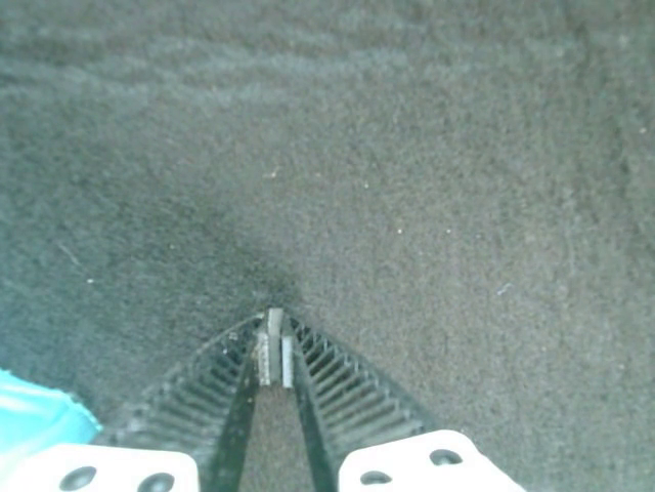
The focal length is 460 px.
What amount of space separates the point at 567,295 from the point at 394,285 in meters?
0.059

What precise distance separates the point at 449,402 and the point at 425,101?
102mm

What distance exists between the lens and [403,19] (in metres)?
0.145

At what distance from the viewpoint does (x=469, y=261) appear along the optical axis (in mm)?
157

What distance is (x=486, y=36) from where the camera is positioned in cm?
14.8

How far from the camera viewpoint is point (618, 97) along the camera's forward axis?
0.148m

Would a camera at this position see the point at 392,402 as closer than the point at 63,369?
Yes

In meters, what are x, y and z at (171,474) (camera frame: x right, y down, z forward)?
(-0.024, 0.034, 0.069)

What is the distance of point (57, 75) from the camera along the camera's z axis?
0.155 m

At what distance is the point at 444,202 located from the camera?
155 millimetres

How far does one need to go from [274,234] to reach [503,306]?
82 mm

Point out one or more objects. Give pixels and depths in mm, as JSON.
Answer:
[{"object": "bare black cloth", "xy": [409, 185], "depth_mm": 154}]

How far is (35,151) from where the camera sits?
15.5 centimetres

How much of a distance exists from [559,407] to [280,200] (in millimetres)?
119

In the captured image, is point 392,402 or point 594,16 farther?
point 594,16

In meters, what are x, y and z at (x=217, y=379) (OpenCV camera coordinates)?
(-0.024, 0.028, 0.098)

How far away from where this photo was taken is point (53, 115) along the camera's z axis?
15.4 centimetres
